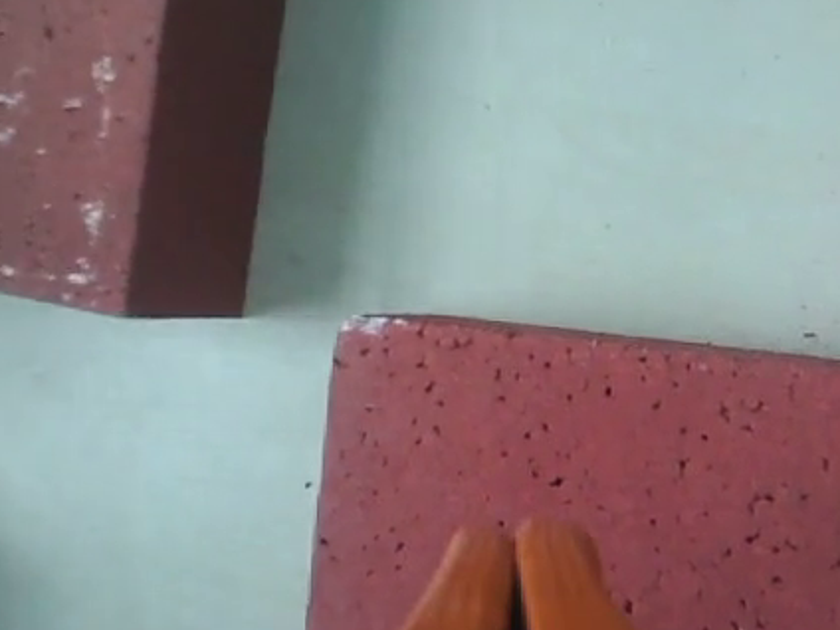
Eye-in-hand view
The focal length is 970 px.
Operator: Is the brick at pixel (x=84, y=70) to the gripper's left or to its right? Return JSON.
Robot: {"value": "left"}
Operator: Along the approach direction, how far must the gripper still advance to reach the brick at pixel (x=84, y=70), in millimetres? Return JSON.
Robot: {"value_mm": 130}
